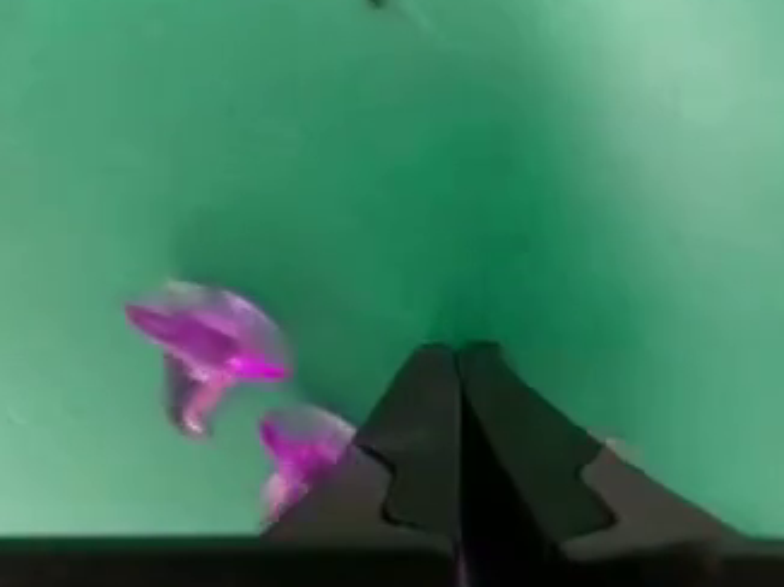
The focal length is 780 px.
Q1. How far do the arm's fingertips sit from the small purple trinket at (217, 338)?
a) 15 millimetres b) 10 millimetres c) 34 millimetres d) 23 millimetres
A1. c)

